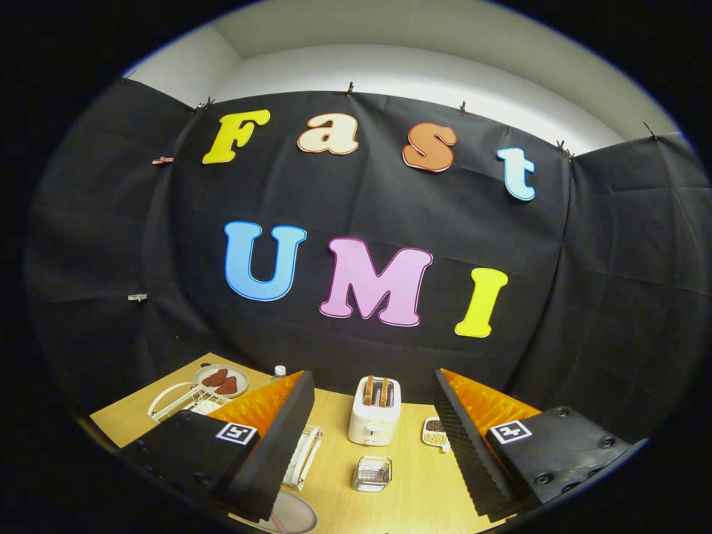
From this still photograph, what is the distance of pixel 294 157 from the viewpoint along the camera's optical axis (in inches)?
30.52

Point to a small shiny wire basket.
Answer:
(371,472)

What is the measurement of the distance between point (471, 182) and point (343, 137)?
0.498 m

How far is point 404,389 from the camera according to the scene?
0.820 m

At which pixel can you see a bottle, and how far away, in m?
(279, 371), 0.559 m

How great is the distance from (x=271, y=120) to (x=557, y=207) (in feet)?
4.156

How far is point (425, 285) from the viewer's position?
2.604ft

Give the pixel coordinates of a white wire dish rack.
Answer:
(182,400)

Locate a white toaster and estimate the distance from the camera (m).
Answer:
(374, 420), 0.461 m

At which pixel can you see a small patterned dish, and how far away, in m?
(434, 432), 0.532 m

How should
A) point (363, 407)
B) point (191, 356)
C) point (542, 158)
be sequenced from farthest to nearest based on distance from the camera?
point (191, 356)
point (542, 158)
point (363, 407)

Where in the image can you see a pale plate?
(291, 517)

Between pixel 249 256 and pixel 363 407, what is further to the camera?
pixel 249 256

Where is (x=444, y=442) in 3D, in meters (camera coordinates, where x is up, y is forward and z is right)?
(-0.578, 0.483, 0.240)

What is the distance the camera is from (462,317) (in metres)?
0.799

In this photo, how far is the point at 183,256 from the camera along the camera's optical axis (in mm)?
820

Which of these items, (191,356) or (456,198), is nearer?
(456,198)

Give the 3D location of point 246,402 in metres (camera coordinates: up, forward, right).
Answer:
(-0.075, 0.094, -0.056)

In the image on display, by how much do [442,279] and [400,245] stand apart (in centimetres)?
19.6

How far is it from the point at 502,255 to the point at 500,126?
0.659 metres

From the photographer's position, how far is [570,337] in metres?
0.644

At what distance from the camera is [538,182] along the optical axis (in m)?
0.746

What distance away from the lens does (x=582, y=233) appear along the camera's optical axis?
2.212 feet
